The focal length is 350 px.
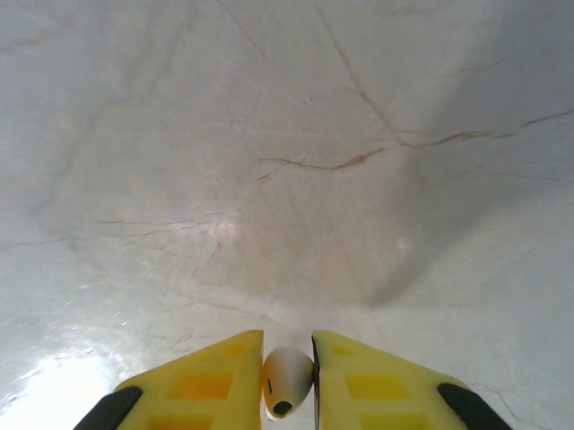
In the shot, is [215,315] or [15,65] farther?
[215,315]

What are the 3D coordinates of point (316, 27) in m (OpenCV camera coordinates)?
(0.007, -0.040, 0.073)

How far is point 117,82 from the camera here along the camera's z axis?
0.08m

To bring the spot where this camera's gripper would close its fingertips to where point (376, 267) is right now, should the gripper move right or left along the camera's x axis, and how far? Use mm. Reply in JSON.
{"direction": "right", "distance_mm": 24}

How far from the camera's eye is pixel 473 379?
110 mm

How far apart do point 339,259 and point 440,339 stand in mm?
41

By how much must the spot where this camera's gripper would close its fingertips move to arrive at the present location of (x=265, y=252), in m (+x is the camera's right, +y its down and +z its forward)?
(-0.006, -0.025, 0.007)

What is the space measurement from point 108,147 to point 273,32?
5.2 cm

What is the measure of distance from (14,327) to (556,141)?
17.8 centimetres

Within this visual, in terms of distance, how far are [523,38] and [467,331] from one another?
7.7 centimetres

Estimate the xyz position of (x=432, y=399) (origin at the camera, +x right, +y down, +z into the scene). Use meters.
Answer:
(0.025, 0.031, 0.058)

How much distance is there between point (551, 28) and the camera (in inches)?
2.63

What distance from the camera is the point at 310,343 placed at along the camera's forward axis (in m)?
0.11

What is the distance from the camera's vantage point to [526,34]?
0.07 metres

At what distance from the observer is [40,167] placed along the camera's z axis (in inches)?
3.85

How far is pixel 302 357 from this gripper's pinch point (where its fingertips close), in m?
0.004

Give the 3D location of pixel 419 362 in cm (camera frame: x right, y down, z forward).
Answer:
(4.3, 4.6, 11.0)

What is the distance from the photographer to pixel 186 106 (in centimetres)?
8.4

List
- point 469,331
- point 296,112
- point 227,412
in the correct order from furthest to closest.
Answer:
point 469,331 → point 296,112 → point 227,412

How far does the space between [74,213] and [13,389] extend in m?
0.10

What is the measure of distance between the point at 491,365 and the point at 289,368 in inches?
2.55

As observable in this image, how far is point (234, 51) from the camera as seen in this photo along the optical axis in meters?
0.08

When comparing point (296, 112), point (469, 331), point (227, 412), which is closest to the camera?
point (227, 412)

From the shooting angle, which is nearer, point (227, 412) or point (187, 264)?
point (227, 412)

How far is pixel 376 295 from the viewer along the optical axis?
0.10 meters

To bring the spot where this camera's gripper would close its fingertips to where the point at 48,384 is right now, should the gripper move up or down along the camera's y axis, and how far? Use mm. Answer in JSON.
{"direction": "down", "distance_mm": 34}

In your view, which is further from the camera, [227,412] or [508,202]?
[508,202]
